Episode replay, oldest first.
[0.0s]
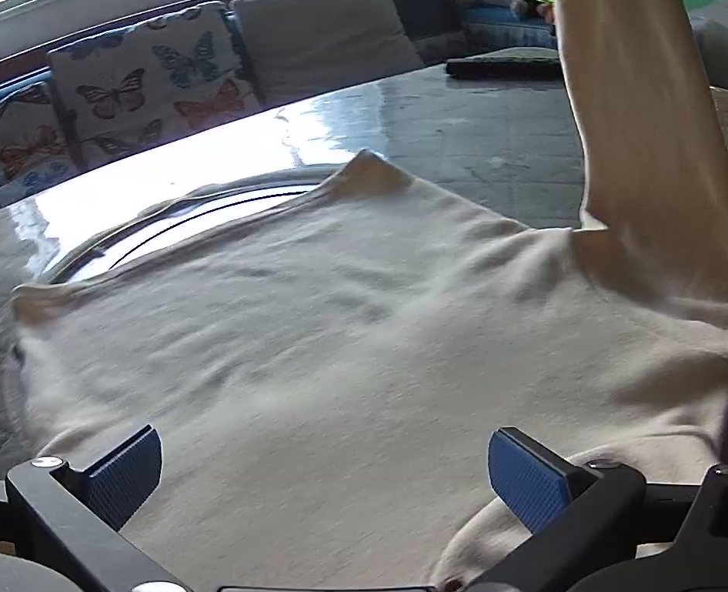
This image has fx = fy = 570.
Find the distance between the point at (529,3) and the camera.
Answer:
The camera is 189.3 cm from the point at (529,3).
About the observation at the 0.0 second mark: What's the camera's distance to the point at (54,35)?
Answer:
208.6 cm.
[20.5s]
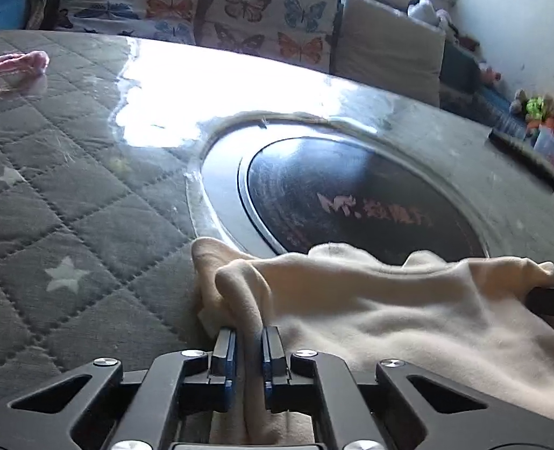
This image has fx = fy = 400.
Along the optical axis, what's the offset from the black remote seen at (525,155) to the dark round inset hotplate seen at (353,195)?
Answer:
Approximately -30.4 cm.
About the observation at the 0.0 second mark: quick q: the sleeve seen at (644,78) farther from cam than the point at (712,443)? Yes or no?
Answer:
yes
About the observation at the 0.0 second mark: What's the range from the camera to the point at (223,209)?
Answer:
That's 42.9 cm.
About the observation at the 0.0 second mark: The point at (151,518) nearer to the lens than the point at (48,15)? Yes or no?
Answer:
yes
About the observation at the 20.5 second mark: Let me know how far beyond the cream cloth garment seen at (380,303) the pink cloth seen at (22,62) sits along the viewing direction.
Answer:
Close to 11.4 cm.
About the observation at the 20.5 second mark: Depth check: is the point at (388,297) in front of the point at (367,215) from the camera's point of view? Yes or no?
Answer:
yes
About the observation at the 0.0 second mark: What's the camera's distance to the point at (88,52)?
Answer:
155.7 cm from the camera.
